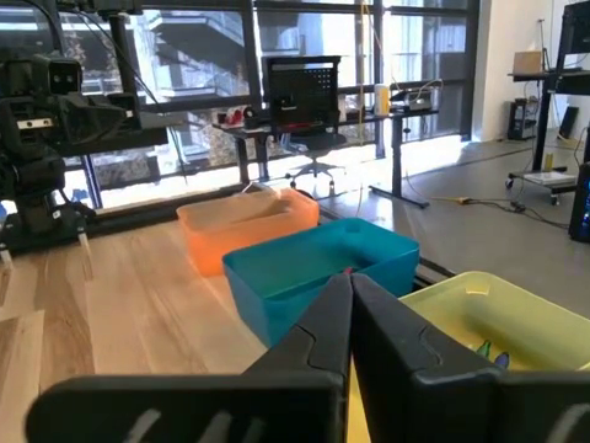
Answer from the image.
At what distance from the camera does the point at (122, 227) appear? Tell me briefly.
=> The camera sees the point at (122, 227) at a depth of 71.7 cm.
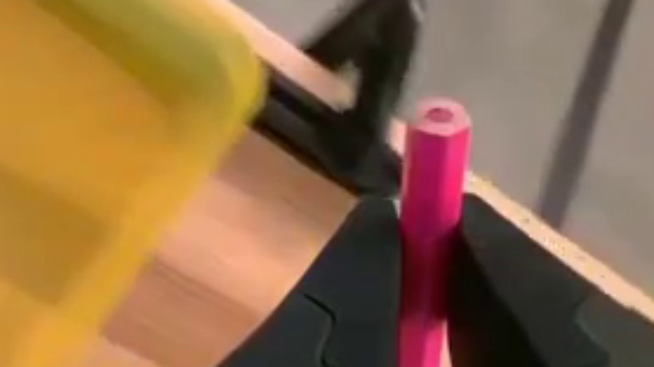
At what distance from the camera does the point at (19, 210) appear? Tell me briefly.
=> The camera sees the point at (19, 210) at a depth of 27.4 cm.
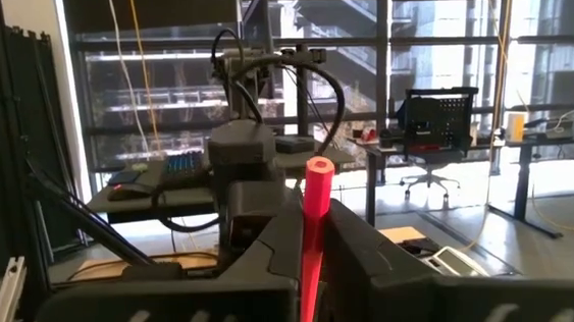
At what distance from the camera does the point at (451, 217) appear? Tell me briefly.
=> The camera sees the point at (451, 217) at a depth of 308.9 cm.
